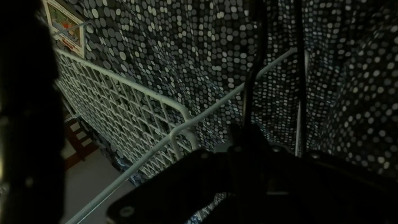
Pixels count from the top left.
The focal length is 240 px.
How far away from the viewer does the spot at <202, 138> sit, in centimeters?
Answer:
around 53.9 cm
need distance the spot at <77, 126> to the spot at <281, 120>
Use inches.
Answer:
around 74.3 in
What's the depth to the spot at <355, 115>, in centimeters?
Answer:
around 18.5 cm
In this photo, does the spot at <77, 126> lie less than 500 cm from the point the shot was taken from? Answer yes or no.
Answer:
yes
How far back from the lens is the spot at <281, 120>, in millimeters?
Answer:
around 379 mm
